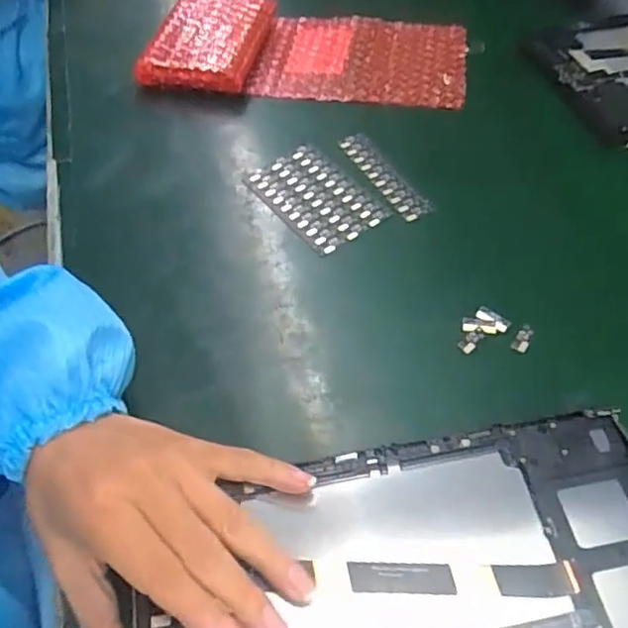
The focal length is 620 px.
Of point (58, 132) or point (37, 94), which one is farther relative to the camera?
point (37, 94)

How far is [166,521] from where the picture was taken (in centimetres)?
25.8

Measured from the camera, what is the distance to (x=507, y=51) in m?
0.541

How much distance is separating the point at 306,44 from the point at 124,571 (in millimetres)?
485

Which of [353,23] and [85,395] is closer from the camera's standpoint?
[85,395]

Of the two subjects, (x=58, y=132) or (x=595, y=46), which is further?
(x=595, y=46)

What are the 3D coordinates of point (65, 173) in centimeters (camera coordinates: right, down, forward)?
(-19.2, -10.8, 47.7)

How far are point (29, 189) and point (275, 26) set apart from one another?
0.506 metres

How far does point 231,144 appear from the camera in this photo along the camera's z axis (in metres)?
0.493

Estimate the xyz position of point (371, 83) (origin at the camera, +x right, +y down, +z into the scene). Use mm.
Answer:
(49, -196, 524)

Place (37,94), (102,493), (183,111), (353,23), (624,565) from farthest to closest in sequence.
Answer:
1. (37,94)
2. (353,23)
3. (183,111)
4. (624,565)
5. (102,493)

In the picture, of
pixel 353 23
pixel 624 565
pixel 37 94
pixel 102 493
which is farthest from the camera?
pixel 37 94

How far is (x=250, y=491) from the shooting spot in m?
0.298

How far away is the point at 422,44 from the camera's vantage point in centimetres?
56.5

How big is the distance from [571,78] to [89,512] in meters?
0.486

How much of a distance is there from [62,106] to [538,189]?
39.5 centimetres

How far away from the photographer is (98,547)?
253 mm

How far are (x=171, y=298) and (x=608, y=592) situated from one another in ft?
0.954

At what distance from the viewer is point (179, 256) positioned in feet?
1.377

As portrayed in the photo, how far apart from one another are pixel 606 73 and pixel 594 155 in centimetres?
8.5

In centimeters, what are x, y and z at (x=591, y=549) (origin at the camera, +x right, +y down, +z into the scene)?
(12.6, 10.7, 27.9)

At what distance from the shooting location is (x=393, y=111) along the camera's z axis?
51.7cm

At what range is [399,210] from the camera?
43.9 cm
